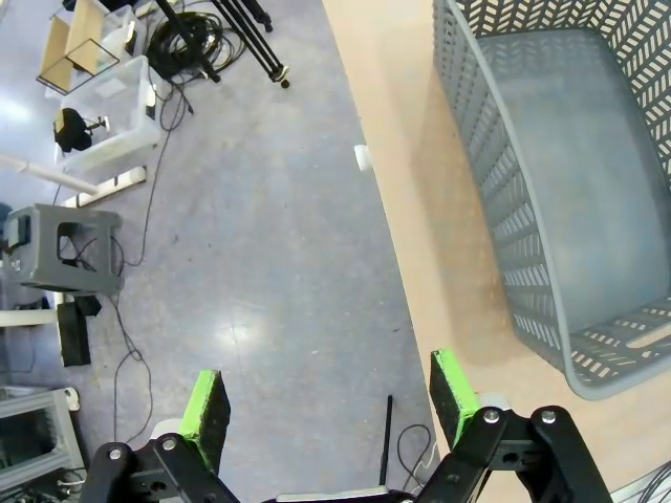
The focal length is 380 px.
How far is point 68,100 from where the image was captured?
1353 mm

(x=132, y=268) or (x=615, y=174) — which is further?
(x=132, y=268)

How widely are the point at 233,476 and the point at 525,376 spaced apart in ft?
4.250

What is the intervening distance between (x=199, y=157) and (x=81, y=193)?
631mm

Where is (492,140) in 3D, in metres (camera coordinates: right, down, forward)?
(0.096, -0.069, 0.210)

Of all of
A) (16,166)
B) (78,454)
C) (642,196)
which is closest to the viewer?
(642,196)

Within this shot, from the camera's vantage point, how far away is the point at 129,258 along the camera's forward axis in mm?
1358

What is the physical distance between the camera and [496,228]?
0.857 ft

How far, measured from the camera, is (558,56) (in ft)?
0.947

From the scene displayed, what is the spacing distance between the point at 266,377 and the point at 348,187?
27.12 inches

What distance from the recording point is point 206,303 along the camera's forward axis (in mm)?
1275

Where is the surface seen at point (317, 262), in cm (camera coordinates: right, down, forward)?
(-5.5, 2.7, 121.4)

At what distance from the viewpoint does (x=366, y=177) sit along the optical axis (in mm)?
1207

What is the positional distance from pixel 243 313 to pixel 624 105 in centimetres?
119.0

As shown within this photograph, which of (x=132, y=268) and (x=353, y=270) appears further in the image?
(x=132, y=268)

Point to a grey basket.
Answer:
[545,210]

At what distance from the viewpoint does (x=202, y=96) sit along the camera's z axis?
4.457 ft

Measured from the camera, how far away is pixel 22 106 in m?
1.759
